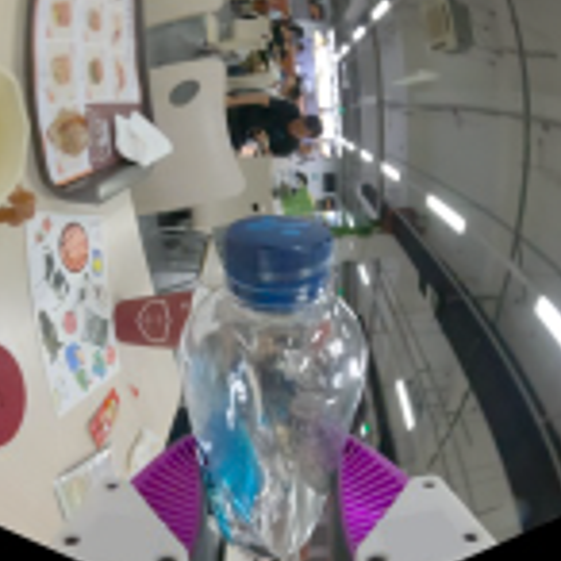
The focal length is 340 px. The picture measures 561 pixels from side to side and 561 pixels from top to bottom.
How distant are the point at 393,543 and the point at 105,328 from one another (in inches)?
16.45

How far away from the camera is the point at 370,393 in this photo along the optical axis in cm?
686.6

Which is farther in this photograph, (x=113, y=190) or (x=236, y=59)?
(x=236, y=59)

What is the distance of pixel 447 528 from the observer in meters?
0.06

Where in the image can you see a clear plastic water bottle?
(270, 378)

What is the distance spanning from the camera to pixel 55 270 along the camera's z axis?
295 millimetres

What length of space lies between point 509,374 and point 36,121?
411.8 centimetres

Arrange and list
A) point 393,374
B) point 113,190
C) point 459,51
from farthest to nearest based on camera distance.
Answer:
point 393,374
point 459,51
point 113,190

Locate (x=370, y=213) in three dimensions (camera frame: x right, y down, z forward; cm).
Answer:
(211.3, -159.7, 758.9)

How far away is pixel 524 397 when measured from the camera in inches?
107.60

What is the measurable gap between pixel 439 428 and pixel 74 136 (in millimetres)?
5941

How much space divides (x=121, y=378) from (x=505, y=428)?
410.1 centimetres

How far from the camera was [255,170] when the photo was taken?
66.39 inches

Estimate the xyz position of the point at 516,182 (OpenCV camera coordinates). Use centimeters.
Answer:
(273.9, -119.5, 303.7)

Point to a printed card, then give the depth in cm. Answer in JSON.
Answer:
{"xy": [74, 255], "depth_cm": 33.1}

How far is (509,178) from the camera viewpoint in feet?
10.39

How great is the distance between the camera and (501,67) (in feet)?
8.60

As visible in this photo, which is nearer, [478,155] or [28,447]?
[28,447]

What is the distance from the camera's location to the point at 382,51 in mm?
5442
